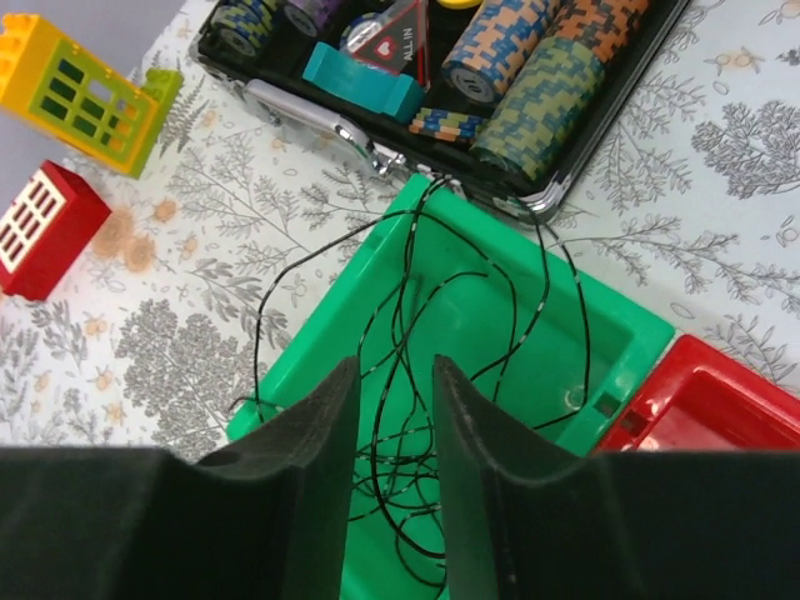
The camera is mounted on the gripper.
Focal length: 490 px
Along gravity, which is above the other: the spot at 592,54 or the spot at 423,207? The spot at 423,207
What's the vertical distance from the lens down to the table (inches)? 10.2in
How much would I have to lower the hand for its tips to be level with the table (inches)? 4.7in
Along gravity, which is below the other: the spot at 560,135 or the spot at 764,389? The spot at 560,135
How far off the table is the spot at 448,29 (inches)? 0.8in
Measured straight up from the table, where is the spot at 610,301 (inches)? 3.1in
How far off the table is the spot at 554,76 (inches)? 1.8in
